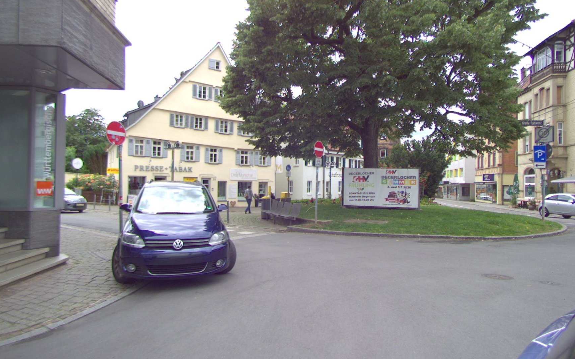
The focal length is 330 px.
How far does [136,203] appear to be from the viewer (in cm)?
659

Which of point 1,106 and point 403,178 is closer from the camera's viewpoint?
point 1,106

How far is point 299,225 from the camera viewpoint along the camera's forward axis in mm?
11574

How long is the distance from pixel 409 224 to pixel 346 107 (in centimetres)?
520

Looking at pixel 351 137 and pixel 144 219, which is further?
pixel 351 137

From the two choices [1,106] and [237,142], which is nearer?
[1,106]

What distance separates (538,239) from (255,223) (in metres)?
9.25

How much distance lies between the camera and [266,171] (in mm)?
30301

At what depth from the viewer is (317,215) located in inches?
528

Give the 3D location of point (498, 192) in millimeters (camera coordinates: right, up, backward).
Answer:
(27793, -1639, -44510)

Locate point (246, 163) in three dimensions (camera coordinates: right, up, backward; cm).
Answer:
(-360, 138, -2931)

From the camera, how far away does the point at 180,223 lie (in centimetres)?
503

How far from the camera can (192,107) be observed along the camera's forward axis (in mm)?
26241

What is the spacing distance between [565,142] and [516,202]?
7990mm

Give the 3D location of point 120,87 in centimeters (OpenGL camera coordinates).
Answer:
(-305, 162, -593)

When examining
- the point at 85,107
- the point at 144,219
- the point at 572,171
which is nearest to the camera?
the point at 144,219

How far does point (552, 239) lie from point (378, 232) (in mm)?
4525

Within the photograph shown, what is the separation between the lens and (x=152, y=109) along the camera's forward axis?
24.9 m

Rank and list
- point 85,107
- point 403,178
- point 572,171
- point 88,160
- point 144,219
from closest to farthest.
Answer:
point 144,219 → point 403,178 → point 572,171 → point 88,160 → point 85,107

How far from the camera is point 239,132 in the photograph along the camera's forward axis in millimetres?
28533

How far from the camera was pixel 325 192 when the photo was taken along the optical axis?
114 ft

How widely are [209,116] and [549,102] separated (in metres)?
29.2

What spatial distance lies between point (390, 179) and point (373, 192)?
3.22 ft
